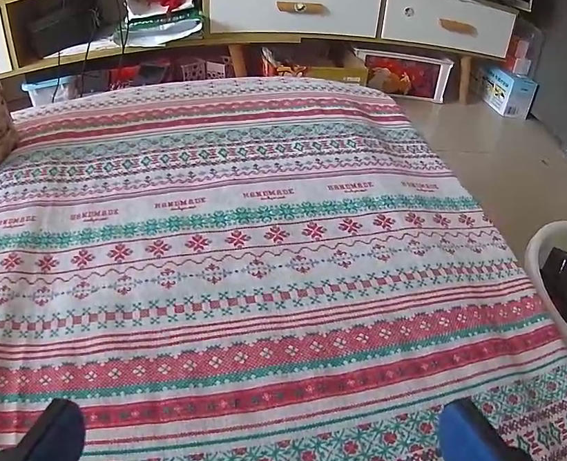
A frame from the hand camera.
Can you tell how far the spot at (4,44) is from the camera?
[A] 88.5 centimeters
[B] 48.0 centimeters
A
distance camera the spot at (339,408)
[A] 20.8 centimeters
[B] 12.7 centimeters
A
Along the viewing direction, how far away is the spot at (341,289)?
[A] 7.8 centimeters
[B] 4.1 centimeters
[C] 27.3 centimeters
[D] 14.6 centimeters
C
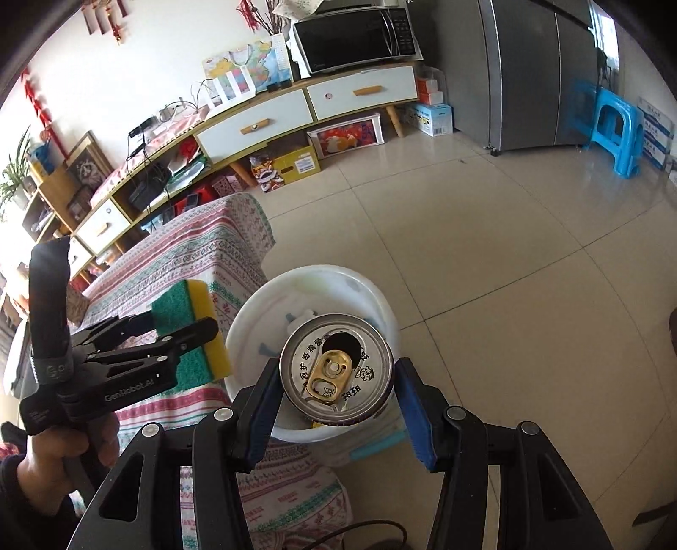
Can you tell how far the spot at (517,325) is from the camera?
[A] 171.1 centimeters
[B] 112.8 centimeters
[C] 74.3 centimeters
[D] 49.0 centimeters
D
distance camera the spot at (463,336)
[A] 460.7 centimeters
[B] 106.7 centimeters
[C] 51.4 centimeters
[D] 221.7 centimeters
C
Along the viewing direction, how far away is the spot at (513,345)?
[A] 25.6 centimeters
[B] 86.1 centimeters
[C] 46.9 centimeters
C
